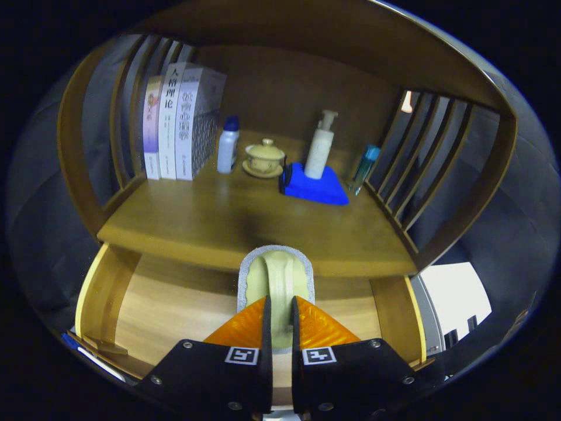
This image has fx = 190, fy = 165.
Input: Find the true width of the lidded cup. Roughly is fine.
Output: It's about 8 centimeters across.
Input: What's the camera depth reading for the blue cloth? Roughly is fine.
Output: I'd say 37 centimeters.
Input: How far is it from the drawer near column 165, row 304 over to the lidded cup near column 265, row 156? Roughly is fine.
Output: 35 centimeters
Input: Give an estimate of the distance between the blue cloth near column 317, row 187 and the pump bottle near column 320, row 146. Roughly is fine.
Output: Approximately 10 centimeters.
